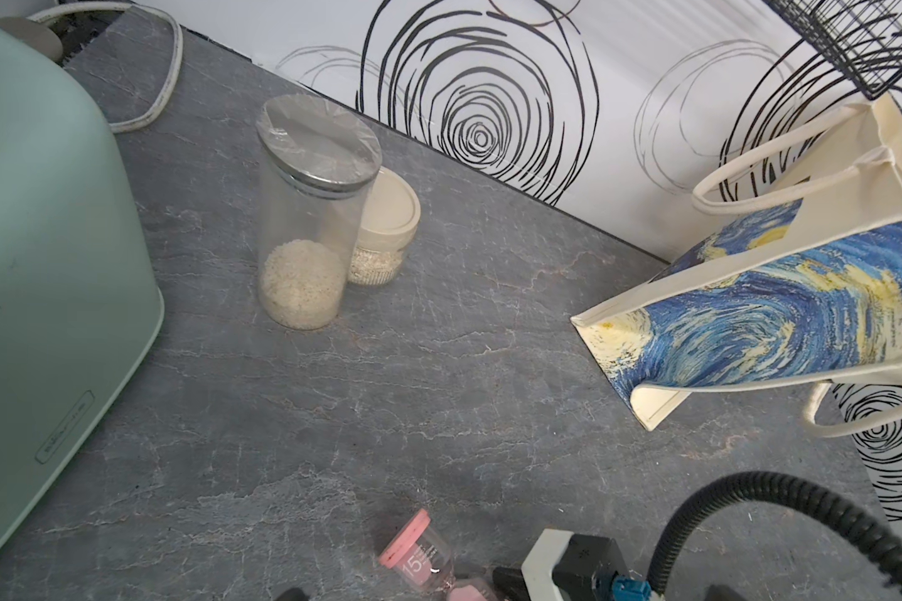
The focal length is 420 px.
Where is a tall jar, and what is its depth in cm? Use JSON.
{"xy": [322, 158], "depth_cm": 24.4}
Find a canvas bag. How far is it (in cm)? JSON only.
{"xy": [812, 293], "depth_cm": 37.6}
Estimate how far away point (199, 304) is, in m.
0.33
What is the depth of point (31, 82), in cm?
17.5
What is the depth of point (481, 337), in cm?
44.3
